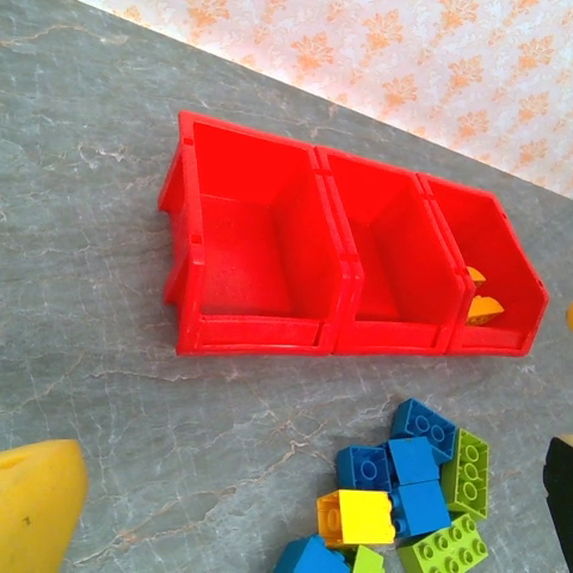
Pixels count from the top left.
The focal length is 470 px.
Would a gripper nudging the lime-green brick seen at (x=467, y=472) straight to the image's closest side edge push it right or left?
Right.

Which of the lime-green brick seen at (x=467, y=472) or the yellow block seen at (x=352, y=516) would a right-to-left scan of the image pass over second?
The yellow block.

